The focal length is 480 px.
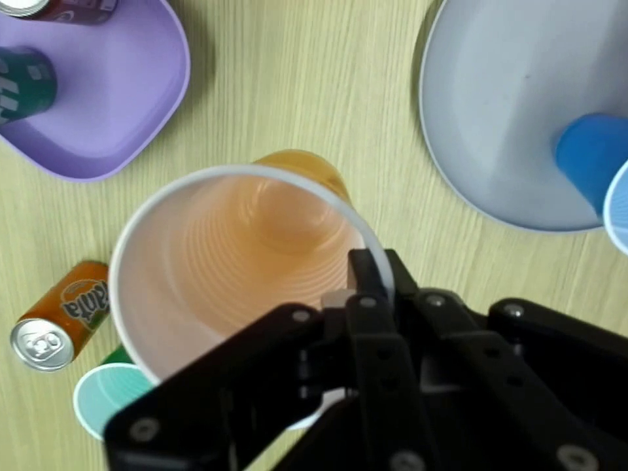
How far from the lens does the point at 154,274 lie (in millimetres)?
172

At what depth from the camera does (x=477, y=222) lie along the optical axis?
451mm

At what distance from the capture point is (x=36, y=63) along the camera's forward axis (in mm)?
378

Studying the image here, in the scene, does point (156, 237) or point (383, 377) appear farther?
point (156, 237)

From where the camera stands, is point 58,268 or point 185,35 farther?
point 58,268

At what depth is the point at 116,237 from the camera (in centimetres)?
46.3

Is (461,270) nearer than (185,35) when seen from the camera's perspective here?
No

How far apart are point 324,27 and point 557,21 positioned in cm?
18.2

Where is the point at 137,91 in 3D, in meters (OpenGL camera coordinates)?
(-0.154, 0.125, -0.409)

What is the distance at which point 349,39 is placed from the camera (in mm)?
396

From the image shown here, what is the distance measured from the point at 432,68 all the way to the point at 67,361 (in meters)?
0.39

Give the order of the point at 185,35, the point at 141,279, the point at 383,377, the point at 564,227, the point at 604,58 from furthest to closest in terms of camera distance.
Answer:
the point at 564,227 > the point at 604,58 > the point at 185,35 > the point at 141,279 > the point at 383,377

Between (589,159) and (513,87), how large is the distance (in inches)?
3.44

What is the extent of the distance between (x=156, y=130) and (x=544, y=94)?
32.4cm

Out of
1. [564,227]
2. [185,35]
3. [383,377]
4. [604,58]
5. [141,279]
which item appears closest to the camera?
[383,377]

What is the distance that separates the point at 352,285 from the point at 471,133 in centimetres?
31.3

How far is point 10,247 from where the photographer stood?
0.47 meters

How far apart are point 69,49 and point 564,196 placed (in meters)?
0.45

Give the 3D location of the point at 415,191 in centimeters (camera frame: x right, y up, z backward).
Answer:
(9.2, 4.0, -44.2)

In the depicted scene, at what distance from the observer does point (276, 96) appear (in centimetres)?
41.3

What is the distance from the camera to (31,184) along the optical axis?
44.2 cm

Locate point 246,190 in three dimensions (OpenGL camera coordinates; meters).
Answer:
(-0.034, 0.022, -0.235)

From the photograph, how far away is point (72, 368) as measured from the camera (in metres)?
0.52
